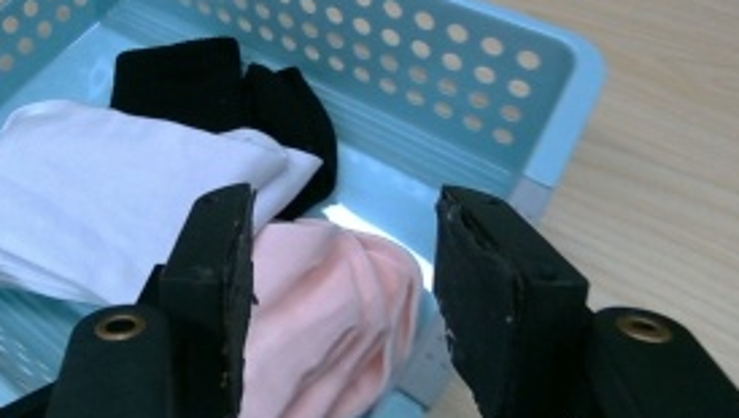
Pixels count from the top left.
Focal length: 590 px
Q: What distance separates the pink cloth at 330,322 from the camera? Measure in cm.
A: 22.8 cm
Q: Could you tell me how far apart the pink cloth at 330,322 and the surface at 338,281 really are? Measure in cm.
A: 1.8 cm
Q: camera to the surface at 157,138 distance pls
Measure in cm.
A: 24.9 cm
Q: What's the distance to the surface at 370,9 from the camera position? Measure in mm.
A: 256 mm
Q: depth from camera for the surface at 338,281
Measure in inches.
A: 9.4 in
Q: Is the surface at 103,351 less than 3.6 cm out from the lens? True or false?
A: false
